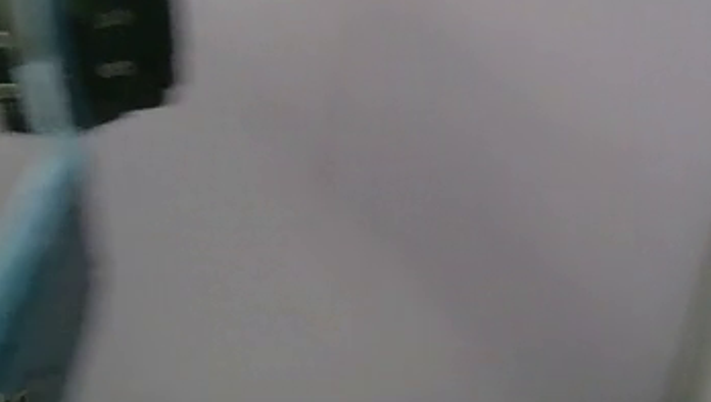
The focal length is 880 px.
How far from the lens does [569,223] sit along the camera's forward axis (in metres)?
0.888

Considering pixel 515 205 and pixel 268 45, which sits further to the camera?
pixel 515 205

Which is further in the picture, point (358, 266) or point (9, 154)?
point (358, 266)

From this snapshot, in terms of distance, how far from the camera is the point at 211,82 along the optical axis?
78.4 cm

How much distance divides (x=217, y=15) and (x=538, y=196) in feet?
1.174

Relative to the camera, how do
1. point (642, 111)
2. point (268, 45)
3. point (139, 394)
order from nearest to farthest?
1. point (268, 45)
2. point (642, 111)
3. point (139, 394)

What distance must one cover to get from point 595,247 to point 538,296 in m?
0.079

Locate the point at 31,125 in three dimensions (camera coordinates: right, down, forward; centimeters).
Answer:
(-12.3, -3.0, 34.4)

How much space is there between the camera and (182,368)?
35.48 inches

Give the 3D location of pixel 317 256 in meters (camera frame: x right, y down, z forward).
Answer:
(-0.035, 0.052, 0.868)

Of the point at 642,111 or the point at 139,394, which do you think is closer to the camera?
the point at 642,111

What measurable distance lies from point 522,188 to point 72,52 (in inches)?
23.47

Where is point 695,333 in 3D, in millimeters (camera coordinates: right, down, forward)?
(376, 146, 956)

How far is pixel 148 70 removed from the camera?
14.34 inches

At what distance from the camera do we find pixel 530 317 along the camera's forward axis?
36.49 inches

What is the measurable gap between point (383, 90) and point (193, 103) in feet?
0.560

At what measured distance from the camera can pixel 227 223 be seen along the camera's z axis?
84.4cm

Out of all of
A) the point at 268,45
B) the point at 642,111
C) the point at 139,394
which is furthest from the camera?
the point at 139,394

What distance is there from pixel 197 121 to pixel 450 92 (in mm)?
233

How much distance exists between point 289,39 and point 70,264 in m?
0.553

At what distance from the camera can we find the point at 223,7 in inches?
29.77

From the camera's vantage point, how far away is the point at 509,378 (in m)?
0.954

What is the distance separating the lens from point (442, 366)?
36.83 inches
